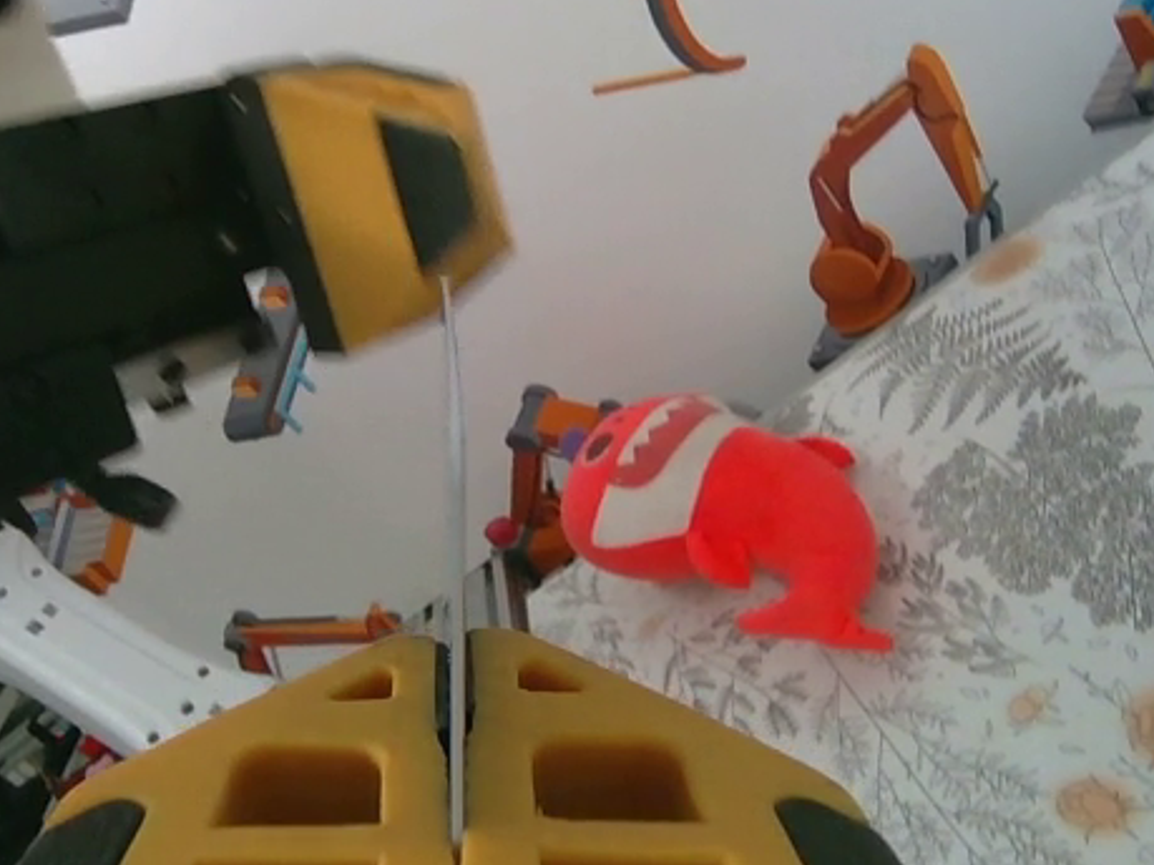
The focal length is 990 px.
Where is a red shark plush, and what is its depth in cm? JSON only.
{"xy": [680, 489], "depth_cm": 51.3}
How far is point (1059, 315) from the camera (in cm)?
52.5
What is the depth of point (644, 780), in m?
0.071
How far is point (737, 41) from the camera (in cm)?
65.3
